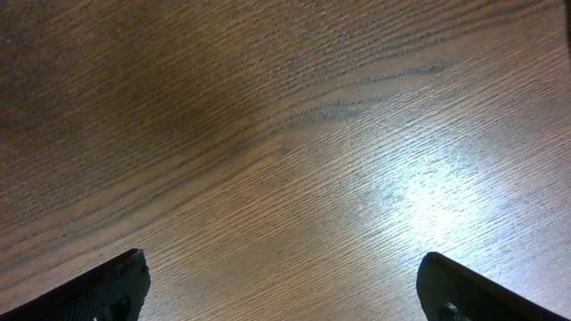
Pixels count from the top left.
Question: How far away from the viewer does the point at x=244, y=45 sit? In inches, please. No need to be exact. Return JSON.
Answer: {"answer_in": 6}

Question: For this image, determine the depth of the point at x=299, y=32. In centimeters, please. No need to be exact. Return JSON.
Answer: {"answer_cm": 14}

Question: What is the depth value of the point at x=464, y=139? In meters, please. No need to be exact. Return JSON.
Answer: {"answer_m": 0.17}

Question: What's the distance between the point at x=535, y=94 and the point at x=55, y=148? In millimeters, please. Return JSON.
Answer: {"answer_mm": 265}

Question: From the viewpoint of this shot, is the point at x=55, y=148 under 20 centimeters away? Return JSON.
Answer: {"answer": true}

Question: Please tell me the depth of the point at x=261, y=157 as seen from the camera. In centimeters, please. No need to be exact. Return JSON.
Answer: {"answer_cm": 16}

